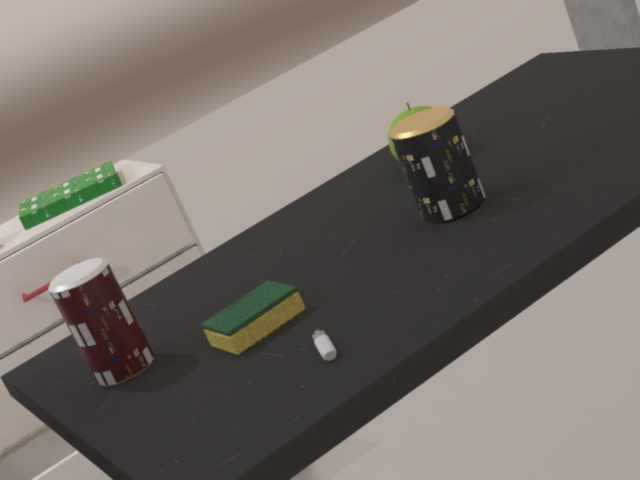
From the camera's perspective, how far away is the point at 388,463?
223.1 cm

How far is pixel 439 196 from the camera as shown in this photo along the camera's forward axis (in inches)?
47.37

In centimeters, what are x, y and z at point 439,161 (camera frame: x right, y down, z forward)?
(12.6, -8.3, 118.8)

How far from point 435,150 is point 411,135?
0.030 metres

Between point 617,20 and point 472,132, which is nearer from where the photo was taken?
point 472,132

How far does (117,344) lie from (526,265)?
16.51 inches

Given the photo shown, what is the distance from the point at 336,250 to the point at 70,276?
30.3 centimetres

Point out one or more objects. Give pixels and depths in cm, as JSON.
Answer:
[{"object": "sponge", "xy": [253, 317], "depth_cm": 111.9}, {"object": "plug", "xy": [324, 345], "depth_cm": 103.0}]

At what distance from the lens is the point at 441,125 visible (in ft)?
3.871

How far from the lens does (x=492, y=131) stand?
1446 millimetres

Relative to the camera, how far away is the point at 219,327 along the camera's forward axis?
3.688 ft

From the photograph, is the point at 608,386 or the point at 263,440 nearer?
the point at 263,440

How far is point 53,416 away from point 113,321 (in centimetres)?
11.9

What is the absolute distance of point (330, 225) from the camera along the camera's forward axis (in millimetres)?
1361

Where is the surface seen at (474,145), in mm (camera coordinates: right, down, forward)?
(195, -119, 1423)

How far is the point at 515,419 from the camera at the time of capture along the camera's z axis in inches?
86.45

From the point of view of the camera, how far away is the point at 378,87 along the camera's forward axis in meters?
5.123

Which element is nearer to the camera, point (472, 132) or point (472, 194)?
point (472, 194)
